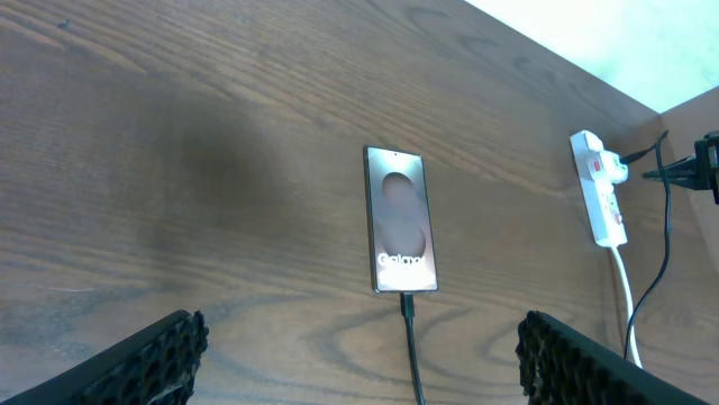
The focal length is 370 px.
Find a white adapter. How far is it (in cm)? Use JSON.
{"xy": [602, 172], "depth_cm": 58.7}
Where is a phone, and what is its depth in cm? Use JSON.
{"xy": [402, 264], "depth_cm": 38.1}
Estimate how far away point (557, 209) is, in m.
0.564
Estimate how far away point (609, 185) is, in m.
0.610
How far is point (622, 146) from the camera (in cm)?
75.6
